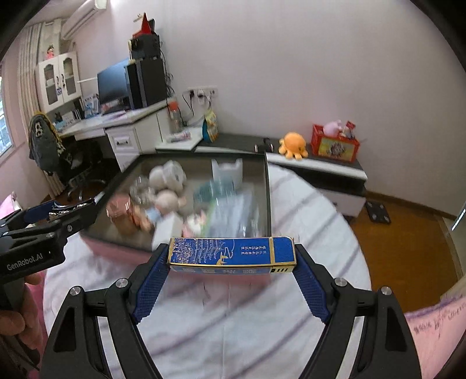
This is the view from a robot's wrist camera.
The true width of the blue box @ (233, 255) is 2.2 centimetres.
Between the blue box @ (233, 255) and the bed @ (233, 315), the greater distance from the camera belongs to the bed.
